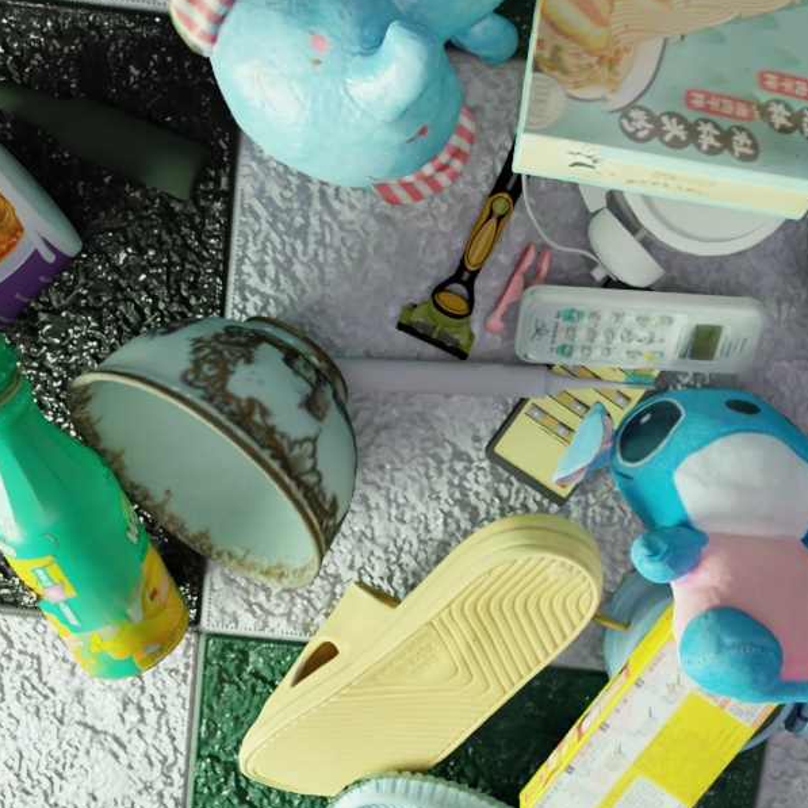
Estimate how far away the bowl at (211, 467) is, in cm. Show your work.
Edges: (75, 429), (355, 431)
Real span ≈ 14.8 cm
Span in pixels = √((355 − 75)² + (431 − 429)²) = 280 px
Focal length ≈ 1240 px
Depth = focal length × real span ÷ span in pixels = 1240 × 14.8 ÷ 280 = 65.5 cm
